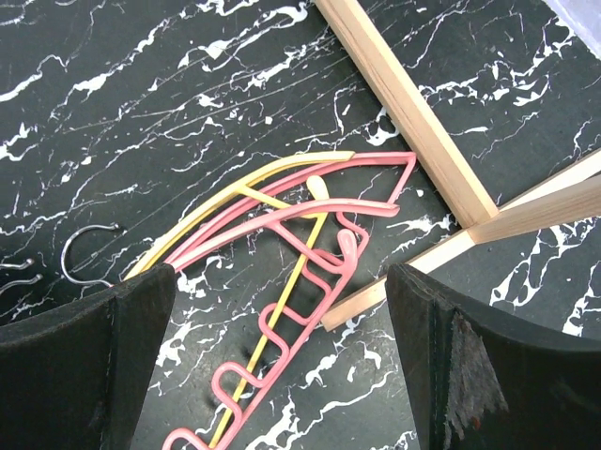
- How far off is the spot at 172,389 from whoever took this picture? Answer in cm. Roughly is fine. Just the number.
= 28
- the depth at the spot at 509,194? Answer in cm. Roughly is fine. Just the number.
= 29
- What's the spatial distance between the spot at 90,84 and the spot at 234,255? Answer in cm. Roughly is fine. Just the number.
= 19
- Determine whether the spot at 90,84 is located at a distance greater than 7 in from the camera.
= Yes.
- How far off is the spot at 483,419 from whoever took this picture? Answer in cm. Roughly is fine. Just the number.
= 8
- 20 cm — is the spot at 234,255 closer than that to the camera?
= No.
